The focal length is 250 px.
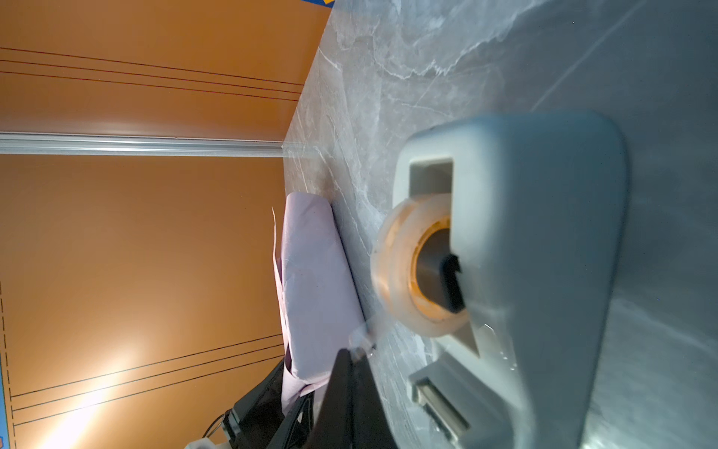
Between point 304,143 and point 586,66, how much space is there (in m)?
0.47

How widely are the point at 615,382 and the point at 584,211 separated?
0.06 m

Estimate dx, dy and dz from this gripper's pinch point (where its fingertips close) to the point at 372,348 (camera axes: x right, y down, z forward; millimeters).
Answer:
(22, 73, 157)

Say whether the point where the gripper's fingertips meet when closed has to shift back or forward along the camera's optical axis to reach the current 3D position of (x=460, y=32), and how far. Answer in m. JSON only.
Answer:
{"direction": "forward", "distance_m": 0.037}

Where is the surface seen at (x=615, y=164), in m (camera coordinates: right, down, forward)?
(0.077, -0.014, 0.073)

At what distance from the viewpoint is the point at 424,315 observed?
86mm

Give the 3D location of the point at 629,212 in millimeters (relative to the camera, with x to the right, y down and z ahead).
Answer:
(83, -1, 75)

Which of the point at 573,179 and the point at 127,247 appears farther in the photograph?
the point at 127,247

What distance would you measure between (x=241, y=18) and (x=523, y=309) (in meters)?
0.43

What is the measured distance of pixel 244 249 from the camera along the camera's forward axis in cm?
85.9

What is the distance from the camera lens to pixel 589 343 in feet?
0.27

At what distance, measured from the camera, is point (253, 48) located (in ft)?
1.32

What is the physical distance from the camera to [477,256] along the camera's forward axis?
0.07m

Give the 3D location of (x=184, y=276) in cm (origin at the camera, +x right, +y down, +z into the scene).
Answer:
(-52.9, 17.8, 80.0)

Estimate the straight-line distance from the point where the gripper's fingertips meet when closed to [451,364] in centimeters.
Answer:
5.0

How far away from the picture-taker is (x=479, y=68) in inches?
4.78

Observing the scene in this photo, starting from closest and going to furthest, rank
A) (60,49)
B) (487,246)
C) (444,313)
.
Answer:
(487,246)
(444,313)
(60,49)

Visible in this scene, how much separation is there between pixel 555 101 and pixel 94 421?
1.19m

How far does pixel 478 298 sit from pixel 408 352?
0.469ft

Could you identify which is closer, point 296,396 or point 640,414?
point 640,414

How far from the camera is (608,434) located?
0.272 feet

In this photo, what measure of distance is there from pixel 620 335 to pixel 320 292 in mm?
227

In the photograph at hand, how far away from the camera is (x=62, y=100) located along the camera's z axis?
51.3 centimetres

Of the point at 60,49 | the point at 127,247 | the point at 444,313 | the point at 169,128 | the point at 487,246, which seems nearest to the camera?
the point at 487,246

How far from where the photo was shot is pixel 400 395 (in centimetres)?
21.1

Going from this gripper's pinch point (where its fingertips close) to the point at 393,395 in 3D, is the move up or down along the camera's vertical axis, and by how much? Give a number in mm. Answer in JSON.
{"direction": "down", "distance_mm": 97}

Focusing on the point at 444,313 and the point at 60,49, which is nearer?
the point at 444,313
